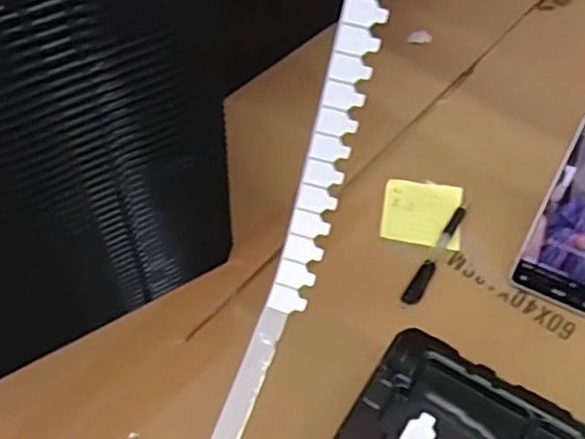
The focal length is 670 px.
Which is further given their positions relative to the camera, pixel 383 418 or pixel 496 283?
pixel 496 283

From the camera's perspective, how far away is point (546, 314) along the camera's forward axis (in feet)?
1.957

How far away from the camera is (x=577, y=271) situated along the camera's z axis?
1.927 ft

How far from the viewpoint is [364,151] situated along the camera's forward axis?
0.695 meters

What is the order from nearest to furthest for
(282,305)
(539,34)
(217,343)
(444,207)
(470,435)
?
(470,435)
(282,305)
(217,343)
(444,207)
(539,34)

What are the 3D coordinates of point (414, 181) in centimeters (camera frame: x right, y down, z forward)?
(12.2, -3.8, 68.1)

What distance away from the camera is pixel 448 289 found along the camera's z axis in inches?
23.94

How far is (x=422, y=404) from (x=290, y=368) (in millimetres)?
121

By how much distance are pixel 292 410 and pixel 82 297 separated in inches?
10.54

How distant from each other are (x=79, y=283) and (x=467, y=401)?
1.308 ft

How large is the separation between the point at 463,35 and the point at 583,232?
13.41 inches

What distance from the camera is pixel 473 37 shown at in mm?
824

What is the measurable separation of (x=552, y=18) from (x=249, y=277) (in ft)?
1.727

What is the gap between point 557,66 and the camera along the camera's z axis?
79.1 cm

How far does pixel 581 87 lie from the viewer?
30.48 inches

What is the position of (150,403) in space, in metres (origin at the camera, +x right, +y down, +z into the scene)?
(-0.114, 0.148, 0.538)

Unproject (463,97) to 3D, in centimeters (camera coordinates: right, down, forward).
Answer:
(19.3, -13.8, 76.5)

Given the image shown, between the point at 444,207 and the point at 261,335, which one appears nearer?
the point at 261,335

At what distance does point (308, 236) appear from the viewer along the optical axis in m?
0.507

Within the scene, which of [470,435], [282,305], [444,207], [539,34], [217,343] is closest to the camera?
[470,435]

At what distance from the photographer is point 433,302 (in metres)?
0.602

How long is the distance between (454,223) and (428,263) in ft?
0.176
